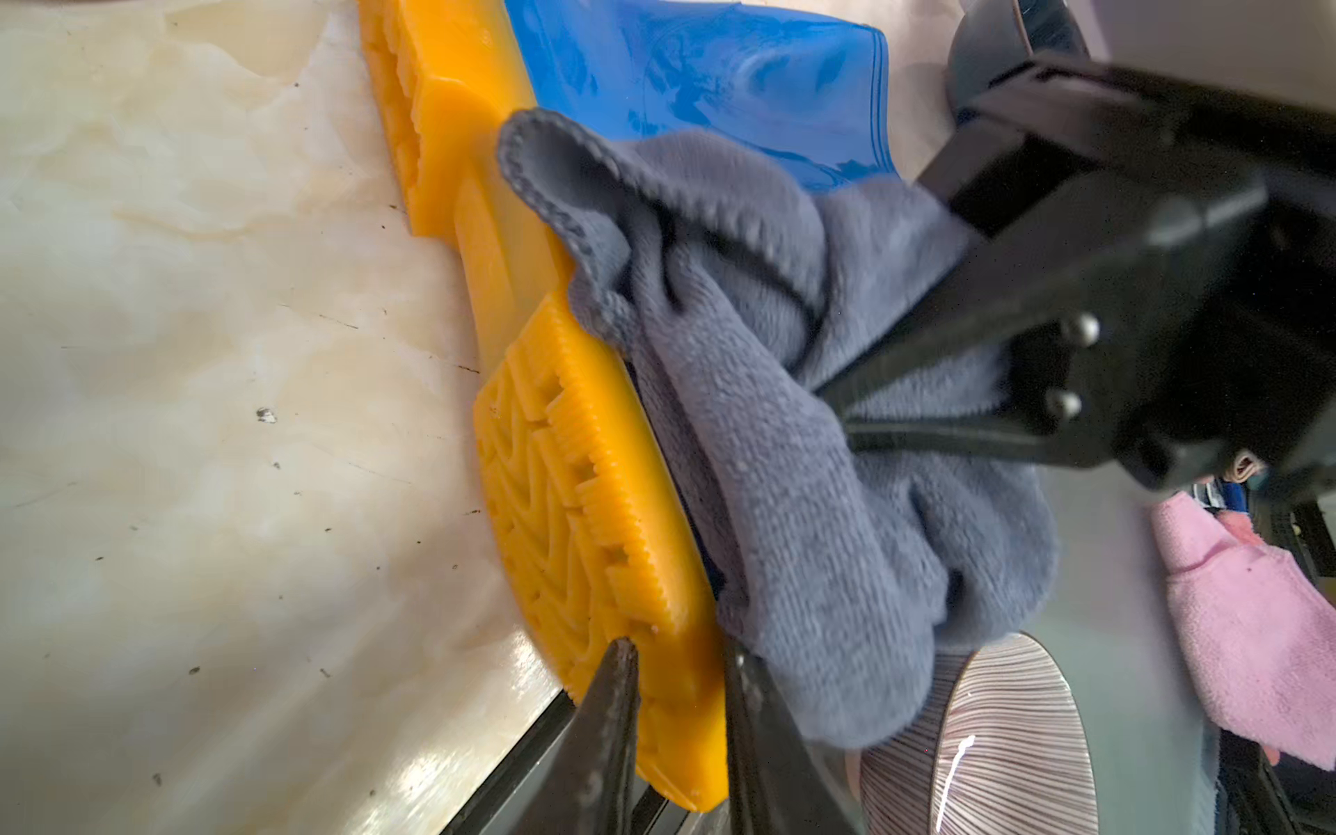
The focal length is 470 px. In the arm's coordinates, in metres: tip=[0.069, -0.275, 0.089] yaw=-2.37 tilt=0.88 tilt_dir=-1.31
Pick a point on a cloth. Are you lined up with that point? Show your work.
Cloth: pixel (740, 282)
Where the gripper would land if it went straight down: (673, 665)
Offset right in the image: about 0.003 m
Offset up in the image: about 0.070 m
Image right, in the arm's axes = (cos(yaw), sin(yaw)) = (cos(-2.37), sin(-2.37)) = (-0.717, -0.697)
Image up, in the arm's axes = (-sin(yaw), cos(yaw)) = (0.697, -0.717)
Move = offset right * image right + offset up * image up = 0.003 * (-0.717, -0.697) + 0.070 * (0.697, -0.717) = (0.047, -0.052) m
New position = tip + move = (0.069, -0.275) + (0.047, -0.052) = (0.116, -0.327) m
Length of the move = sqrt(0.047^2 + (-0.052)^2) = 0.070 m
Lined up (within 0.02 m)? 0.070 >= 0.02, so no
